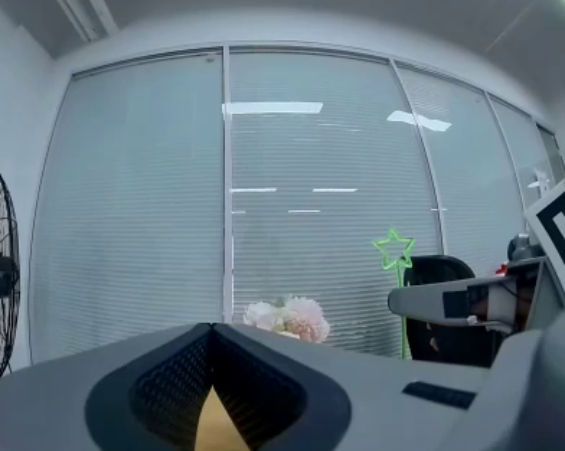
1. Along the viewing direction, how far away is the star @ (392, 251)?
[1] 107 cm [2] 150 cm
1
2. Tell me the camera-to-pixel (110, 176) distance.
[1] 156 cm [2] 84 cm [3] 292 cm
2
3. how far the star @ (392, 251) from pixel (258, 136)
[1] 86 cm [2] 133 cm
1
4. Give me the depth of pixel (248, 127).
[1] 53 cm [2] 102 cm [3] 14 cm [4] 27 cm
2
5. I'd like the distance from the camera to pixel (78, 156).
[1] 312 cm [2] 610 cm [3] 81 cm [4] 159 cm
3
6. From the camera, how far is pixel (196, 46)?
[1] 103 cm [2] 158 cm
1
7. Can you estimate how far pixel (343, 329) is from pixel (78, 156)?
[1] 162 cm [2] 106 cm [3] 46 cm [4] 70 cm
1
